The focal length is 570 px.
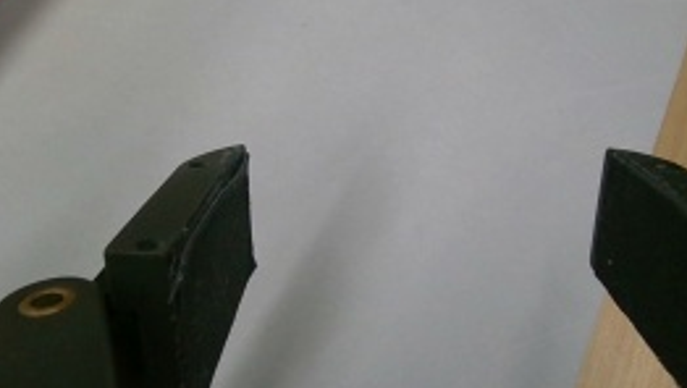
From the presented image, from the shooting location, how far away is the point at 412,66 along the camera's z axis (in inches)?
7.24

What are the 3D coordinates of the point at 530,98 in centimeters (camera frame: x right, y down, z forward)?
(6.2, -3.2, 18.6)

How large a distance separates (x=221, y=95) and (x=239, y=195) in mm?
82

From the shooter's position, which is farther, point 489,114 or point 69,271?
point 489,114

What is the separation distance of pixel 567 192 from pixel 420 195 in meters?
0.048

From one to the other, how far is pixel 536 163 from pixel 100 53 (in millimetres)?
137

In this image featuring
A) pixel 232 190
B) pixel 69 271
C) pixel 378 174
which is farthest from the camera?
pixel 378 174

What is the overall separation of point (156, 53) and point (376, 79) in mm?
68

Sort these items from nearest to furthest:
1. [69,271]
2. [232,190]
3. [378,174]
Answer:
1. [232,190]
2. [69,271]
3. [378,174]

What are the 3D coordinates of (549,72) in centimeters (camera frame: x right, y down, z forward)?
(7.0, -4.2, 19.0)

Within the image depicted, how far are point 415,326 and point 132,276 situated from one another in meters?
0.101

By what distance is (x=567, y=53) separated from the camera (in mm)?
194

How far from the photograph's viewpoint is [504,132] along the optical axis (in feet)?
0.593

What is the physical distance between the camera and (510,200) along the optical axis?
173mm

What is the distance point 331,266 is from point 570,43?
0.116 metres

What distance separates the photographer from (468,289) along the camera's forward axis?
6.42 inches

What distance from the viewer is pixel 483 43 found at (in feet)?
0.626

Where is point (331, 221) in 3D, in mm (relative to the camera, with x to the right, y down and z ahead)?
(-3, 8, 164)

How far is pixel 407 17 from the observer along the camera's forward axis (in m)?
0.190

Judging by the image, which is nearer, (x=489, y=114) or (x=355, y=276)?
(x=355, y=276)

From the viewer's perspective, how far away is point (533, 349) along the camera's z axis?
0.160m

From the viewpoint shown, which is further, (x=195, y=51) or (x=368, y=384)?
(x=195, y=51)

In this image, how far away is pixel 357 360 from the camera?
0.502ft
